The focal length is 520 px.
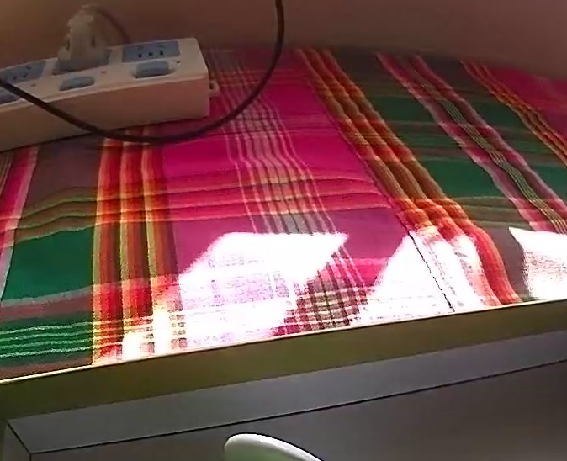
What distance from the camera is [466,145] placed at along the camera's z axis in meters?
0.289

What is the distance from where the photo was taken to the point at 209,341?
159 mm

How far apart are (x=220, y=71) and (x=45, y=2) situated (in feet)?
0.472

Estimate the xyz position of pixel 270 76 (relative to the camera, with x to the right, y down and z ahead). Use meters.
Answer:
(-0.008, -0.103, 0.335)

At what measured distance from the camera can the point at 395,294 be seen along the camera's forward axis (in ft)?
0.599

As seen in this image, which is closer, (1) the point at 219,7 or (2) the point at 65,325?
(2) the point at 65,325

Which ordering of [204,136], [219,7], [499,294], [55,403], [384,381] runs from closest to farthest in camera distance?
[55,403] → [384,381] → [499,294] → [204,136] → [219,7]

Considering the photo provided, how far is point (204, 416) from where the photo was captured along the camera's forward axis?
0.421 feet

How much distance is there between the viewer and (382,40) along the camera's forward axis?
404mm

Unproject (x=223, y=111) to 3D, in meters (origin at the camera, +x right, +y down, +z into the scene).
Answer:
(-0.033, -0.069, 0.289)

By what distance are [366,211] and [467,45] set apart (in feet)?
0.910

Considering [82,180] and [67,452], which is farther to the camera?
[82,180]

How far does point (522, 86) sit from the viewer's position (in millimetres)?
395

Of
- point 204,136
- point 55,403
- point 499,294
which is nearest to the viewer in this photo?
point 55,403

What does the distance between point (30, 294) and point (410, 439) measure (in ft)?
0.456

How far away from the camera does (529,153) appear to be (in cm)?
29.5

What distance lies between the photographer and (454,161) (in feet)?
0.891

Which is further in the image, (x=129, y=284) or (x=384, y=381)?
(x=129, y=284)

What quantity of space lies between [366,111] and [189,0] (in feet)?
0.523

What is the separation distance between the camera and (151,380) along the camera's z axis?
0.114 metres

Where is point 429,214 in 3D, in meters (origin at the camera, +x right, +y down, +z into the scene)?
(0.064, -0.009, 0.224)

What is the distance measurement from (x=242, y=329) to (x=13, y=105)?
0.607 ft

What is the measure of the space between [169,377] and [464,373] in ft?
0.290
